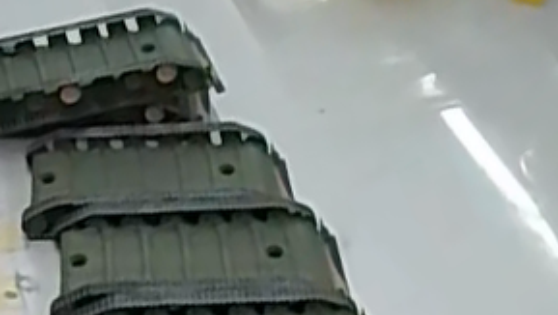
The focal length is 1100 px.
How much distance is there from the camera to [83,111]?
0.415 meters

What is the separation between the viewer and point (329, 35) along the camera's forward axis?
0.507m

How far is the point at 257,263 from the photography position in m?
0.367

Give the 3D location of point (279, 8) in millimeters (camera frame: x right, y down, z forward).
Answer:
(0, -70, 514)

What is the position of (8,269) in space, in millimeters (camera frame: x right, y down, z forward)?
(-93, 39, 373)

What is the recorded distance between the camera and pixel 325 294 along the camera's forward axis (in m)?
0.356

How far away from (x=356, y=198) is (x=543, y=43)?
0.488 feet

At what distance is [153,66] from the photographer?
1.375 ft

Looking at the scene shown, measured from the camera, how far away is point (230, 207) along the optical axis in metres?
0.383

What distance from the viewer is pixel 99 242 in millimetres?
372

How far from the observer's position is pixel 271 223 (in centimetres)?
38.6

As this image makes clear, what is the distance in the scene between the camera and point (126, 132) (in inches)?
16.41

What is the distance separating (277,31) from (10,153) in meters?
0.147

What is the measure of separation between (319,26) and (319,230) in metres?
0.147

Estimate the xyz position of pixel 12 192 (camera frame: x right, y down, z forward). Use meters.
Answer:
(-0.098, 0.013, 0.399)
